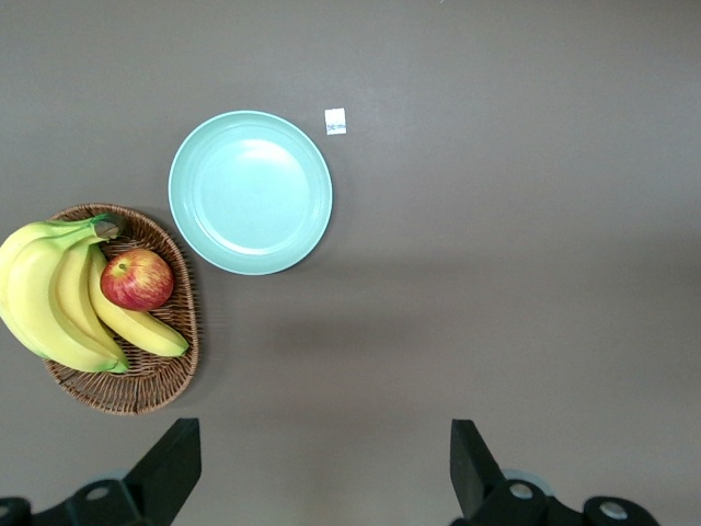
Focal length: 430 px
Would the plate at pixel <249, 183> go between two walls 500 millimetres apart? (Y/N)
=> Y
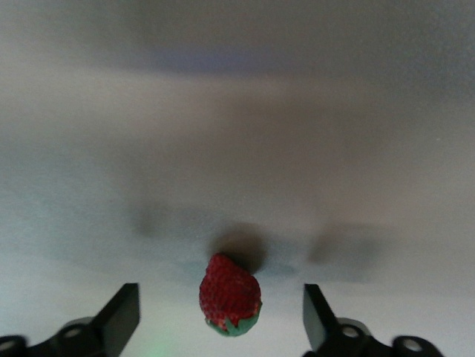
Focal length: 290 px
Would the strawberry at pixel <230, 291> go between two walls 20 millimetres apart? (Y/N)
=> N
